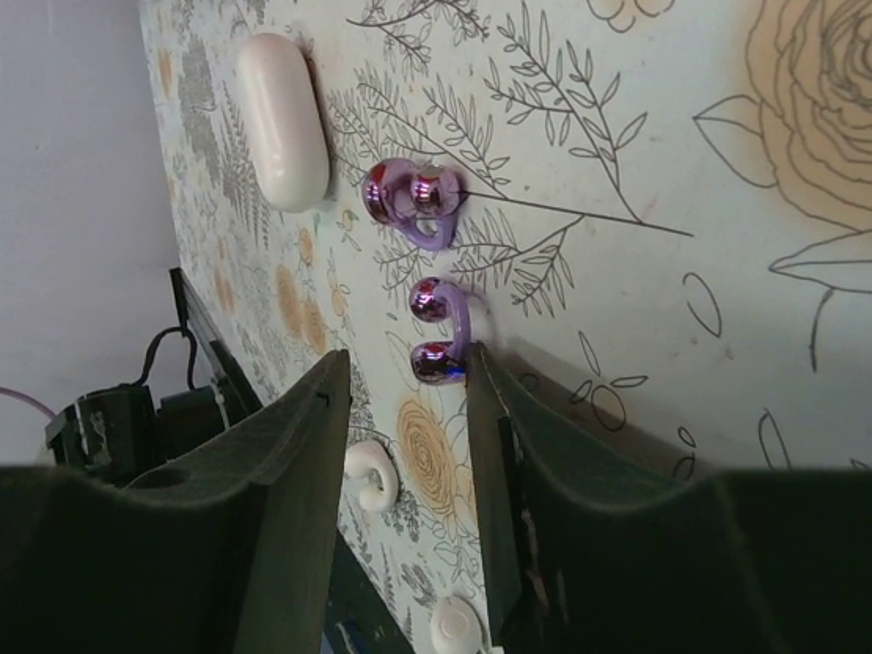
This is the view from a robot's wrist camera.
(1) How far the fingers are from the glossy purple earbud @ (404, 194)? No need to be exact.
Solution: ~0.04 m
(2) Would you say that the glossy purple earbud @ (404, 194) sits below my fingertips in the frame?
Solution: no
